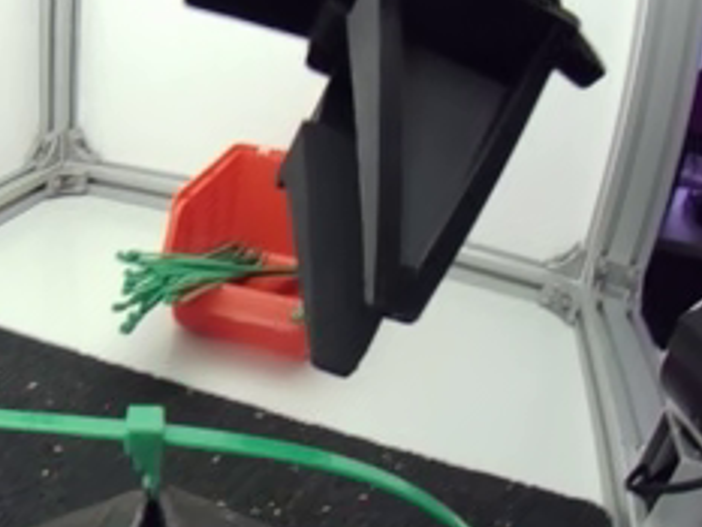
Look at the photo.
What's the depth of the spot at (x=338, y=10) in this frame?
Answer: 0.186 m.
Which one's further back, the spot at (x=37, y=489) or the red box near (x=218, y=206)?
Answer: It would be the red box near (x=218, y=206).
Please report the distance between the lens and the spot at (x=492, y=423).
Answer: That's 0.564 m.
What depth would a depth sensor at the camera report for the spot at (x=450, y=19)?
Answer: Close to 0.169 m.
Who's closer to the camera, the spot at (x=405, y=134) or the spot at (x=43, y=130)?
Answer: The spot at (x=405, y=134), I think.
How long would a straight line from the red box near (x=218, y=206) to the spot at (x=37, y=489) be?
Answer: Somewhere around 0.351 m.
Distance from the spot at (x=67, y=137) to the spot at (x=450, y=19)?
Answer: About 0.784 m, straight-line.
